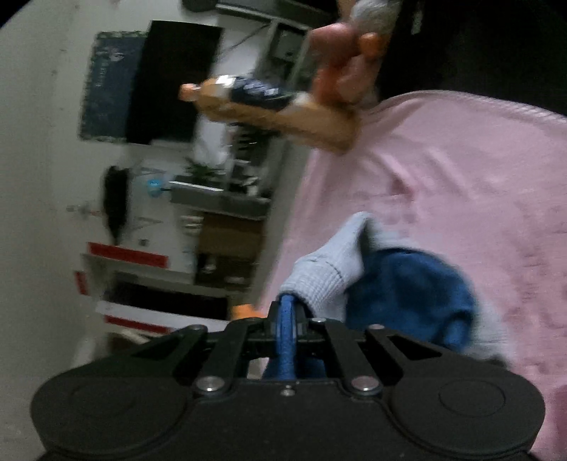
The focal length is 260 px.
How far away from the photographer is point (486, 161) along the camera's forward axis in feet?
0.554

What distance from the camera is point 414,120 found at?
0.261 m

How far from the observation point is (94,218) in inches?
90.55

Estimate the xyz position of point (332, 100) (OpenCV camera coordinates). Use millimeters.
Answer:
(71, -231, 373)

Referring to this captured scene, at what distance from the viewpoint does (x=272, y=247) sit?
7.199ft

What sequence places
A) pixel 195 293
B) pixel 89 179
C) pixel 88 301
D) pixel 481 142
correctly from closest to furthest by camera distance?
pixel 481 142, pixel 89 179, pixel 88 301, pixel 195 293

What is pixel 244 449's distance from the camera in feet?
0.124

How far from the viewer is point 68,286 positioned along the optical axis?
2698mm

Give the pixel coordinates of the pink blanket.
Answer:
[461, 184]

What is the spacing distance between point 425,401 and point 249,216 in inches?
98.08

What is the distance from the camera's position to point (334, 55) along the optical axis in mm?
309

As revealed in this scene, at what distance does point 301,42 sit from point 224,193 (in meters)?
1.499

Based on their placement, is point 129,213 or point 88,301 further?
point 88,301

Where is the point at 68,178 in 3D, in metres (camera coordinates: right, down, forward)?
(-2.337, -0.704, 1.991)

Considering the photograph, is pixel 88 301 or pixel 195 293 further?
pixel 195 293

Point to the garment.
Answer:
(383, 280)

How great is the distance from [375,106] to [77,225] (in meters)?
3.214

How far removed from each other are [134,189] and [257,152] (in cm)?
121.4

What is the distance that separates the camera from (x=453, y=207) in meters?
0.204

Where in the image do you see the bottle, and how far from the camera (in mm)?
(269, 109), 350 mm
